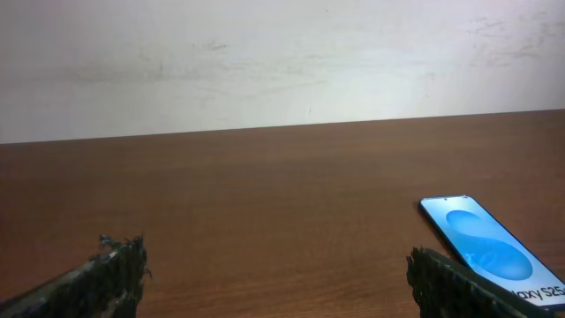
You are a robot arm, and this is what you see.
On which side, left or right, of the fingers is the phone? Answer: right
